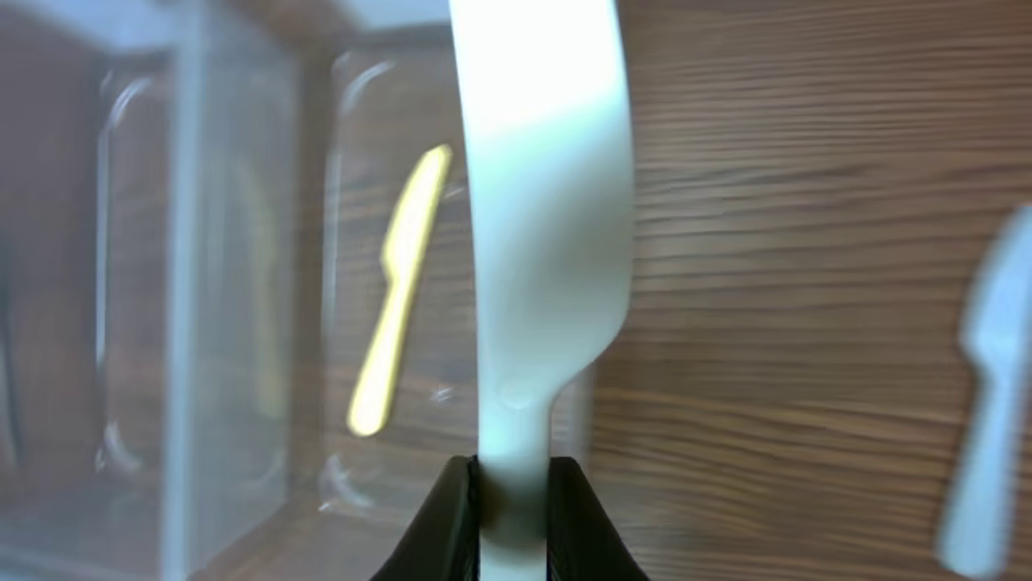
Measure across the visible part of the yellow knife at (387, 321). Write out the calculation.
Real size ≈ 18.0 cm
Edge pixels: (359, 436), (429, 151)
Size in pixels = sqrt((429 - 359)^2 + (436 - 151)^2) = 293 px
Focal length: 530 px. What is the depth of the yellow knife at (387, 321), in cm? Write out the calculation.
Depth = focal length * real size / size in pixels = 530 * 18.0 / 293 = 32.6 cm
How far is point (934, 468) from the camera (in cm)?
24.9
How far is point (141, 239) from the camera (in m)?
0.370
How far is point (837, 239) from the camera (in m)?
0.259
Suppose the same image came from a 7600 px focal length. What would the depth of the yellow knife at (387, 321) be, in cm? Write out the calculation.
Depth = focal length * real size / size in pixels = 7600 * 18.0 / 293 = 466.9 cm
